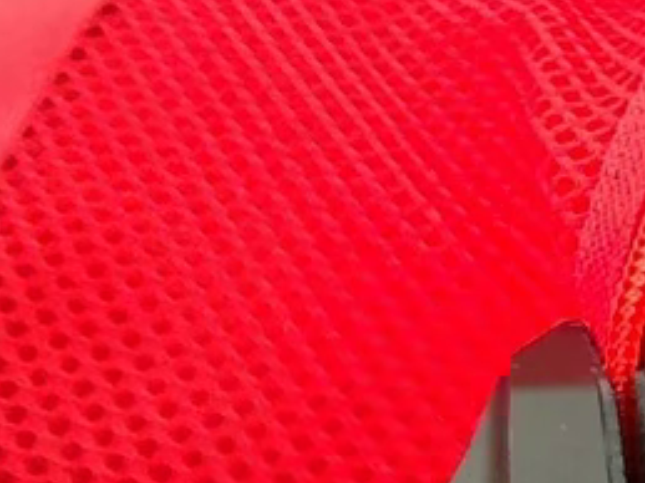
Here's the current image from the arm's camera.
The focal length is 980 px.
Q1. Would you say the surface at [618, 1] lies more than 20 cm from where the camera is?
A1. no

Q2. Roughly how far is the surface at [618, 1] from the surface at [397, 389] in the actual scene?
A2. approx. 6 cm

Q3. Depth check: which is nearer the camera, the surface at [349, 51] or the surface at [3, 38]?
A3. the surface at [349, 51]

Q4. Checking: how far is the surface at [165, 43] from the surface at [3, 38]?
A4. approx. 3 cm

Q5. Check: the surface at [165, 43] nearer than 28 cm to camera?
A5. yes

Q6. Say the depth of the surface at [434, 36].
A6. approx. 14 cm

